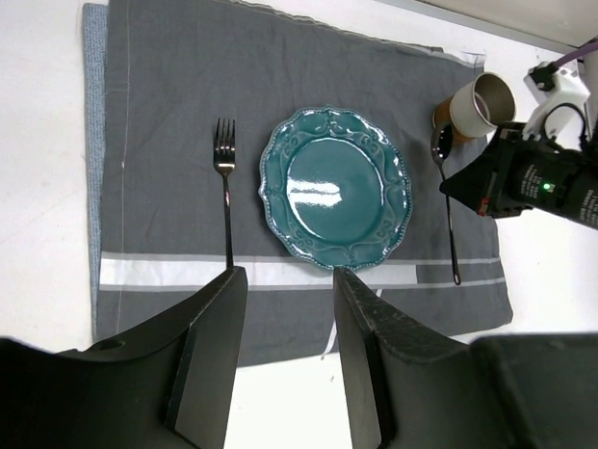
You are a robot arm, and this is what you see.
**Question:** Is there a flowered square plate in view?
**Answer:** Nope

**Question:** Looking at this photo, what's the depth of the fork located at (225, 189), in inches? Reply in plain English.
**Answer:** The fork located at (225, 189) appears at a camera distance of 16.3 inches.

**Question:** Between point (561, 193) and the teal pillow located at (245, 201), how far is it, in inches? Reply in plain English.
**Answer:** There isn't a teal pillow in this view.

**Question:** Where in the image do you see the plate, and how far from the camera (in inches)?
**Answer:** (337, 186), 18.4 inches

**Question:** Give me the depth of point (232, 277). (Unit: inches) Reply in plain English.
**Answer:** From the lens, point (232, 277) is about 4.9 inches away.

